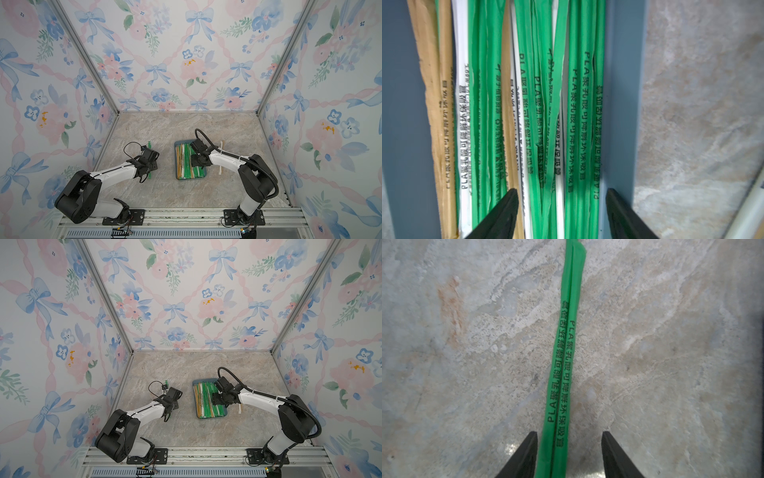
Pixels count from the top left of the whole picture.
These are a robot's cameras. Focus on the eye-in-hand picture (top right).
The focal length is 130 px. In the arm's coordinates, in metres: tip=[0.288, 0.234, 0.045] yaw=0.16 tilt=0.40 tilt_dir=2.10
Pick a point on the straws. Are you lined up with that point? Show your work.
Straws: at (539, 103)
Where the gripper would land: (571, 182)
Gap right in the picture ≈ -0.026 m
Gap up in the picture ≈ 0.061 m
Picture right, in the arm's axes = (cos(yaw), sin(yaw)) = (cos(0.16), sin(0.16)) = (0.987, 0.159)
Picture up, in the arm's axes = (-sin(yaw), cos(yaw)) = (-0.159, 0.987)
Move = gap right × picture right + gap up × picture up = -0.026 × (0.987, 0.159) + 0.061 × (-0.159, 0.987) = (-0.035, 0.056) m
Target = tip + move = (0.288, 0.234) + (-0.035, 0.056) = (0.253, 0.290) m
Length of the move = √((-0.035)² + 0.056²) = 0.066 m
Lined up (within 0.02 m)? 0.066 ≥ 0.02, so no
